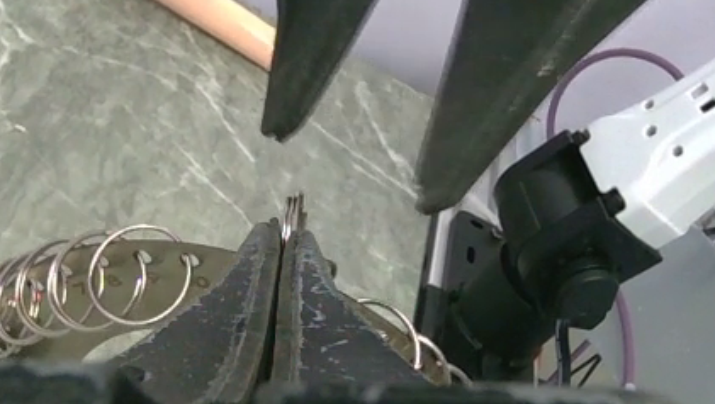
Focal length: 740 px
Question: How far is the surface at (17,218) away from the surface at (245,297)?
Options: 51.6cm | 34.8cm
Answer: 34.8cm

Question: Say the depth of the surface at (17,218).
Options: 60.5cm | 40.4cm
Answer: 40.4cm

Question: the surface at (440,348) or the surface at (653,19) nearer to camera
Options: the surface at (653,19) | the surface at (440,348)
Answer: the surface at (440,348)

Question: What is the depth value of the surface at (483,314)?
Options: 27.6cm | 47.0cm
Answer: 47.0cm

